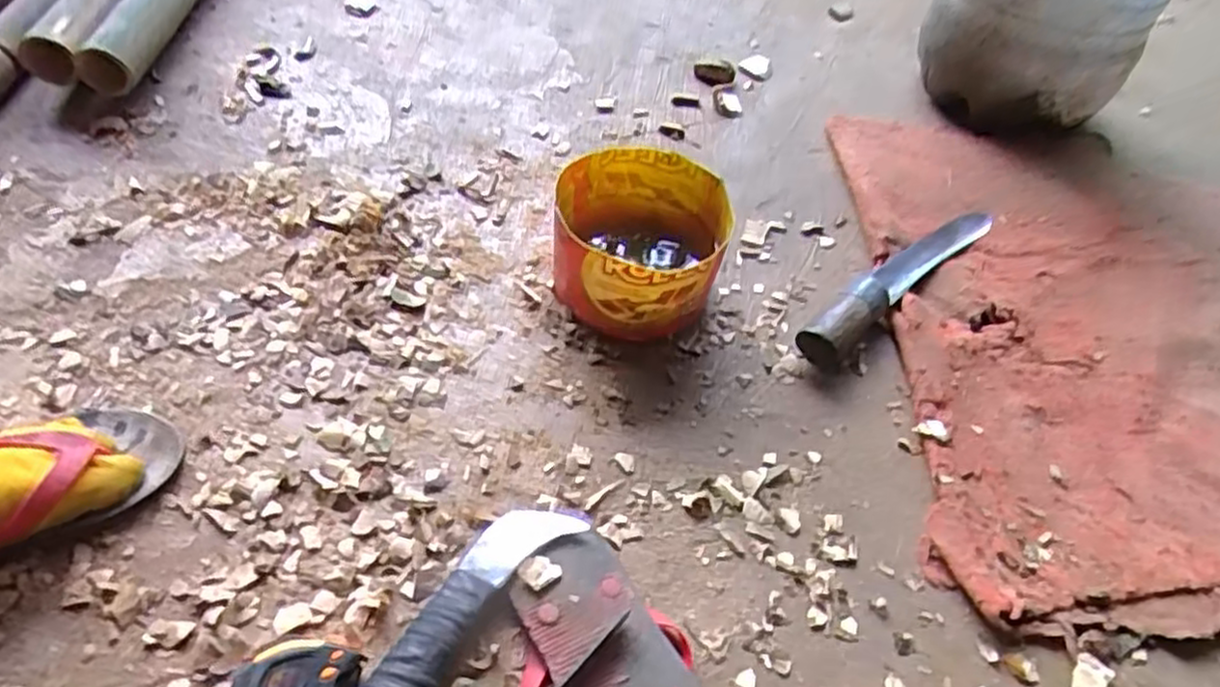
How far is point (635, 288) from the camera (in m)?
0.656
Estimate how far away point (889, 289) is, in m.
0.717
